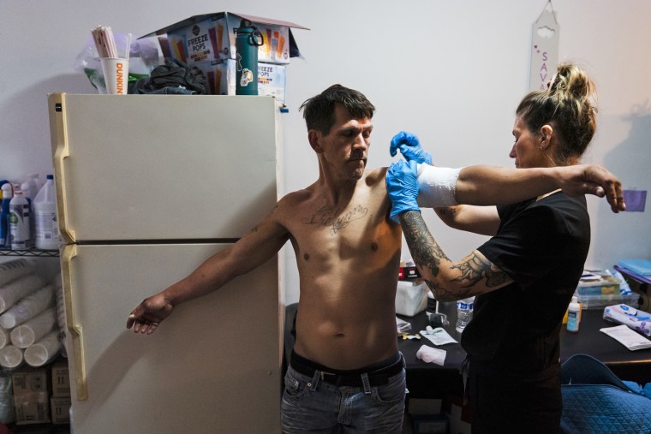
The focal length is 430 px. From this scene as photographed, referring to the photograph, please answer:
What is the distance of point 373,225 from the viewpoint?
4.92ft

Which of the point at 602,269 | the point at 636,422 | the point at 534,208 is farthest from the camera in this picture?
the point at 602,269

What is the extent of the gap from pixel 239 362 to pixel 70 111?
109 centimetres

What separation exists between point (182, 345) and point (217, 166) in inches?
27.4

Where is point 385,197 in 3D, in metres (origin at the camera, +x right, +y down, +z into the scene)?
(0.22, -0.07, 1.53)

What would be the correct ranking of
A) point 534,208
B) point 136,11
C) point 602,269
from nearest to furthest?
point 534,208
point 136,11
point 602,269

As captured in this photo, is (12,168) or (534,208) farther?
(12,168)

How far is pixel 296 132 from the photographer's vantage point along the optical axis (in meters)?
2.37

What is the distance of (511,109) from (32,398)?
2939mm

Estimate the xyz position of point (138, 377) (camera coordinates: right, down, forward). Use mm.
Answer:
(-713, 610, 1632)

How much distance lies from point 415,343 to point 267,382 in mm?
758

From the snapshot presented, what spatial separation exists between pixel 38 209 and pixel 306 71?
1.47 meters

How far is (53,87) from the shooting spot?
7.19 ft

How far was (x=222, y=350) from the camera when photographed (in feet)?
5.36

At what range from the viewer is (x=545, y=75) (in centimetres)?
247

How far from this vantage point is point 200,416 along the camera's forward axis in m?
1.66

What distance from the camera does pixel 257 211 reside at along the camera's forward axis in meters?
1.57

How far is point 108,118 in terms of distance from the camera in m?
1.49

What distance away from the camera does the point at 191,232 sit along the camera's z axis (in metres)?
1.57

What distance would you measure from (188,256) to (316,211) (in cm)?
50

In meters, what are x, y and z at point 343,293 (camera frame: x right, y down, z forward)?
(0.06, 0.26, 1.47)

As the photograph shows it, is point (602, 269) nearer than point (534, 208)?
No

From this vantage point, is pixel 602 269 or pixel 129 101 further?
pixel 602 269
